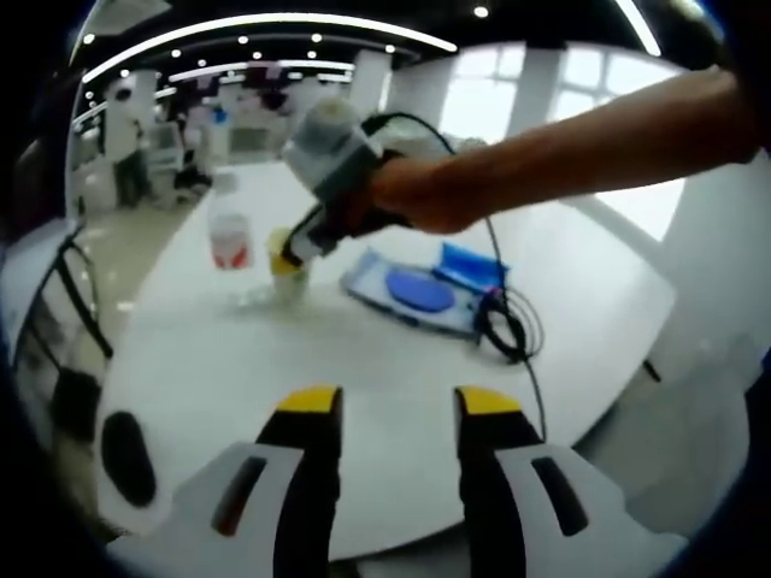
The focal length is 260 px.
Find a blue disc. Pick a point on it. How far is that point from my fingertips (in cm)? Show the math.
Where the fingertips would meet: pixel (390, 382), depth ≈ 12.4 cm
Blue disc: pixel (416, 289), depth ≈ 38.5 cm
Ahead = object depth - fingertip depth = 38.5 - 12.4 = 26.1 cm
Right of the fingertips ≈ 3.4 cm
Down from the fingertips ≈ -4.1 cm
Distance = sqrt(ahead^2 + right^2 + down^2) = sqrt(26.1^2 + 3.4^2 + (-4.1)^2) = 26.6 cm
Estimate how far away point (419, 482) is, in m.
0.176
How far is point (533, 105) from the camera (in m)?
2.257
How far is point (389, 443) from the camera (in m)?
0.205
